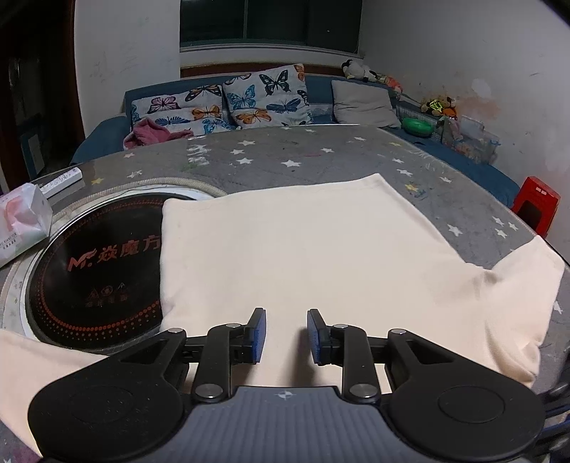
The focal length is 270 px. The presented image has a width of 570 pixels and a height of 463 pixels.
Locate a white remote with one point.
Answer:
(61, 180)

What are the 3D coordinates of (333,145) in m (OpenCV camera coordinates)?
(0.088, -0.203, 0.473)

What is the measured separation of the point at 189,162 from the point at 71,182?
8.83 inches

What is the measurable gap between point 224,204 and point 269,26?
2.731 m

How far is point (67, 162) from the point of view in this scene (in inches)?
72.30

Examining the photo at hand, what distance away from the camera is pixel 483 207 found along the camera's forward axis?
1.124 feet

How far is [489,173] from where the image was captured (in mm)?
1372

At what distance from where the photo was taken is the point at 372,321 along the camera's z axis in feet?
0.586

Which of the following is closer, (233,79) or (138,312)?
(138,312)

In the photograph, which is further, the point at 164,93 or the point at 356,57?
the point at 356,57

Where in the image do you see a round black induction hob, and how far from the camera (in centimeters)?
(103, 260), 21.9 centimeters

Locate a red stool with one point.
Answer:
[536, 205]

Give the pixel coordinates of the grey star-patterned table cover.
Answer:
[285,157]

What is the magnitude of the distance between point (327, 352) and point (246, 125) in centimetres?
168.3

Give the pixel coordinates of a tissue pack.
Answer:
(21,224)

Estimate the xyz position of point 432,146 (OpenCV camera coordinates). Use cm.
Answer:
(104.9, -75.9, 159.9)

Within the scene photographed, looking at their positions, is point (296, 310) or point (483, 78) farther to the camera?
point (483, 78)

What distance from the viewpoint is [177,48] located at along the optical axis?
1.314m

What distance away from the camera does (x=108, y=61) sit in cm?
111.8

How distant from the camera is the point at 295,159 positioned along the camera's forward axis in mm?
402

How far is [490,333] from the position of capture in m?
0.163

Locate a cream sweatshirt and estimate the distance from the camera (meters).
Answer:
(303, 256), 0.226 meters

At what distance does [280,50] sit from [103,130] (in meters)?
1.769
